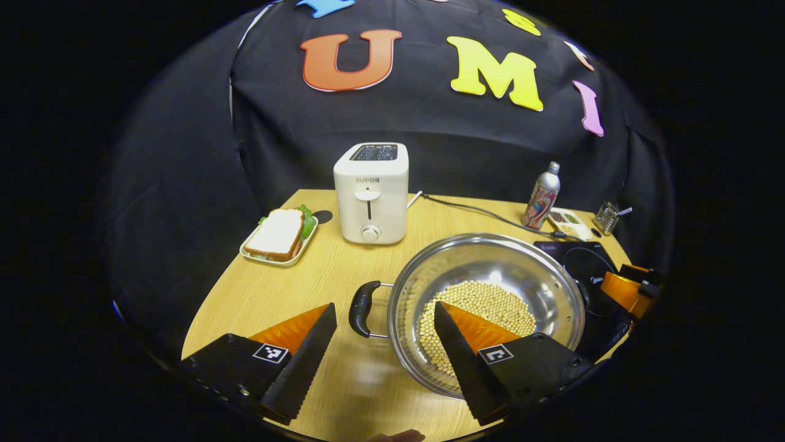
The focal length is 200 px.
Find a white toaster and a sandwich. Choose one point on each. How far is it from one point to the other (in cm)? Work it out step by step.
White toaster: pixel (371, 167), depth ≈ 26.8 cm
Sandwich: pixel (273, 243), depth ≈ 28.6 cm
Difference across the image ≈ 21.1 cm
Depth difference = 28.6 − 26.8 = 1.8 cm
Straight-line distance = √(difference across the image² + depth difference²) = √(21.1² + 1.8²) = 21.2 cm
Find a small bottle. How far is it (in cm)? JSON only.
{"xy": [549, 185], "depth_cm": 31.1}
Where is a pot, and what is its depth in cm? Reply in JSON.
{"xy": [470, 256], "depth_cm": 26.1}
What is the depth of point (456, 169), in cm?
56.5
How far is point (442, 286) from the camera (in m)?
0.258
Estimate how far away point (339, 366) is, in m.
0.164
